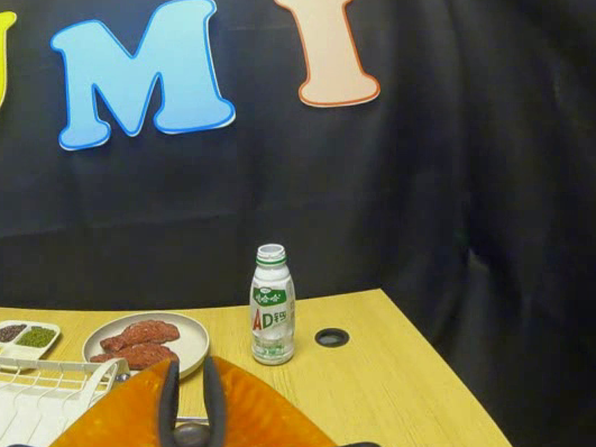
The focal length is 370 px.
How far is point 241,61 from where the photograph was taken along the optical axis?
60.6cm

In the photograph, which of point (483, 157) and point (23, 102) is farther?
point (483, 157)

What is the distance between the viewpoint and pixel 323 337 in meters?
0.58

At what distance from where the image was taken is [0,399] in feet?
1.05

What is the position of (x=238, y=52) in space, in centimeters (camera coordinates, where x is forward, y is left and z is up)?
(60.0, 9.0, 35.8)

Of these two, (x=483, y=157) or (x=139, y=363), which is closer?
(x=139, y=363)

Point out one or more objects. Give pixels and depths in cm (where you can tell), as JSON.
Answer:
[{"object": "spoon", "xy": [192, 439]}, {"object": "plate", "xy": [191, 344], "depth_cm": 54.0}]

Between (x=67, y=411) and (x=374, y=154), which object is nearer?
(x=67, y=411)

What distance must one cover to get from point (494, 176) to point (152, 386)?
2.484 feet

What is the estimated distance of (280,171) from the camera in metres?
0.67

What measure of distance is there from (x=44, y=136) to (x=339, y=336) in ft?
2.24

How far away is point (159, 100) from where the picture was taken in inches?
23.43

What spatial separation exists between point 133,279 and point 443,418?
0.61 meters

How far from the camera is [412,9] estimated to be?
642mm

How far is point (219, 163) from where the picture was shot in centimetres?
64.4

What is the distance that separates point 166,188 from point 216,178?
0.09m

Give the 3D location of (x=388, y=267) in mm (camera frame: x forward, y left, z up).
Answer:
(767, -198, -106)

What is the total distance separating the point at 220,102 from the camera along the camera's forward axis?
616 mm
